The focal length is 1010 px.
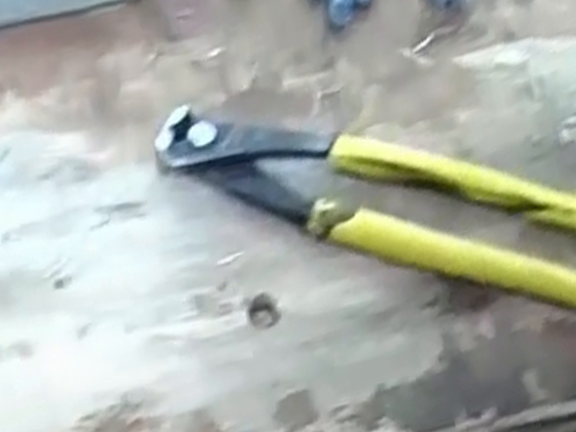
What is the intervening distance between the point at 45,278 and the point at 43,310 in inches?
0.50

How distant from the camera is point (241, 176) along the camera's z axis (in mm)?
372

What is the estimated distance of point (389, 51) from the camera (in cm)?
43.5

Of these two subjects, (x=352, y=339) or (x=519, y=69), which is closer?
(x=352, y=339)

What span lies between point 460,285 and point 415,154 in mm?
55

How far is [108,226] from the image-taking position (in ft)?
1.16

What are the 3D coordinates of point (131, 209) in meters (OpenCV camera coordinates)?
(-0.056, -0.002, 0.361)

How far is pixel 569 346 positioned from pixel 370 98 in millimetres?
133

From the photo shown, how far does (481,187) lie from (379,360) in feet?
0.28

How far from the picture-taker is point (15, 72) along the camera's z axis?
403 millimetres

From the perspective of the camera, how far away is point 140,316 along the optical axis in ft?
1.09

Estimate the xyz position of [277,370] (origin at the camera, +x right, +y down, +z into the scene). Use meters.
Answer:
(-0.003, 0.049, 0.321)

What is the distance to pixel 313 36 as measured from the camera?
435 millimetres

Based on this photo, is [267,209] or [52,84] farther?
[52,84]

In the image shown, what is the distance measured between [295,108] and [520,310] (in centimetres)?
12.0

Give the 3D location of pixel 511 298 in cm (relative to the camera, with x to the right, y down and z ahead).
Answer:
(7.5, 2.8, 34.4)

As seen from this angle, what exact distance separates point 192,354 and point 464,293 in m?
0.10

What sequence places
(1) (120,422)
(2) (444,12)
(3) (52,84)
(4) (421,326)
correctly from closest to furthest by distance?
1. (1) (120,422)
2. (4) (421,326)
3. (3) (52,84)
4. (2) (444,12)

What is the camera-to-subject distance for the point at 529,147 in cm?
40.2

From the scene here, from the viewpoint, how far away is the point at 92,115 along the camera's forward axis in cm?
39.2

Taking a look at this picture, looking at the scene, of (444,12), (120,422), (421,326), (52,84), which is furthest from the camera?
(444,12)

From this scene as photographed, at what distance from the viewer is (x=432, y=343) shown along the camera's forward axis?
332mm

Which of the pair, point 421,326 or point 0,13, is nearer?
point 421,326
